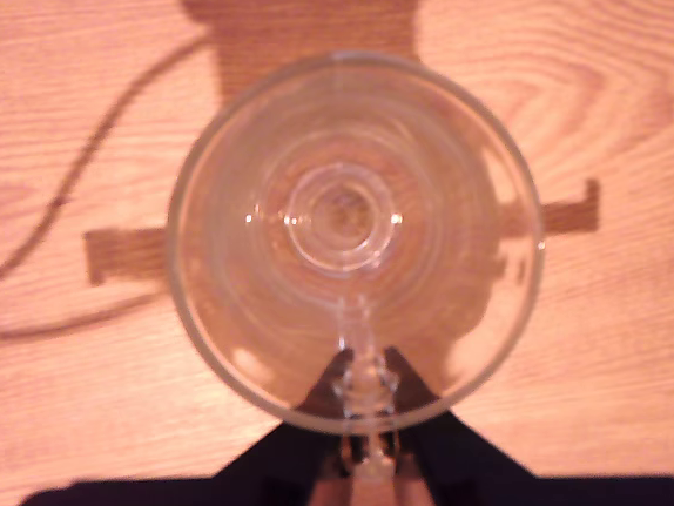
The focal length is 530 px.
**What's the z-distance of point (154, 431) from the camera? A rough figure will do. Answer in a sentence.**
Measured from the camera, point (154, 431) is 8 inches away.

**Point (627, 362) and point (154, 431): distance? A rough figure will do. Tell me briefly.**
Straight-line distance, point (627, 362) to point (154, 431): 7 inches.

**3.3 inches — is point (133, 193) closer than that to the camera? Reply YES or NO.**
NO.

**For this image, determine the depth of point (116, 195). A rough figure will do. Answer in a sentence.**
The depth at point (116, 195) is 8 inches.

**Along the viewing direction, how far away is point (157, 403)? A rough figure will do. Answer in a sentence.**
The range from the camera to point (157, 403) is 8 inches.

**What is the Euclidean distance between point (157, 403) and point (40, 29)? A rough figure will do. Answer in a sentence.**
A straight line from point (157, 403) to point (40, 29) would be 5 inches long.

**In this picture, how far from the camera is point (40, 29)? A rough figure will do. Answer in a sentence.**
The estimated depth of point (40, 29) from the camera is 7 inches.

